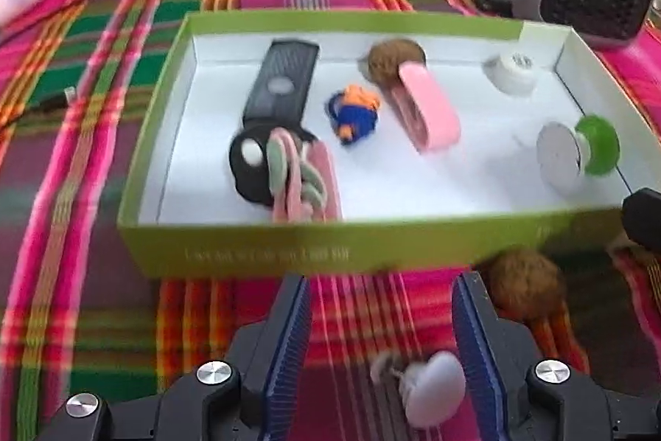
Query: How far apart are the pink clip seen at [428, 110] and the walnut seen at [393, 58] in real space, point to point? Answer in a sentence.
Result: The Euclidean distance from the pink clip seen at [428, 110] to the walnut seen at [393, 58] measures 42 mm.
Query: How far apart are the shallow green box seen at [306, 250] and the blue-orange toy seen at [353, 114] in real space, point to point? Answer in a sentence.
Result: The Euclidean distance from the shallow green box seen at [306, 250] to the blue-orange toy seen at [353, 114] measures 81 mm.
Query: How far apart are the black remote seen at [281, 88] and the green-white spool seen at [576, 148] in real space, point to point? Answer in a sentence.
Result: The Euclidean distance from the black remote seen at [281, 88] to the green-white spool seen at [576, 148] measures 139 mm.
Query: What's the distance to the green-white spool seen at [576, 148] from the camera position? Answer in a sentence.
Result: Looking through the camera, the green-white spool seen at [576, 148] is about 193 mm away.
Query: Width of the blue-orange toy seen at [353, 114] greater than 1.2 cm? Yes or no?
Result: yes
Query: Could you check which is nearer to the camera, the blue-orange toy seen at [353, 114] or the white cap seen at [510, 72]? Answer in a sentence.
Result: In this photo, of the blue-orange toy seen at [353, 114] and the white cap seen at [510, 72], the one closer to the camera is the blue-orange toy.
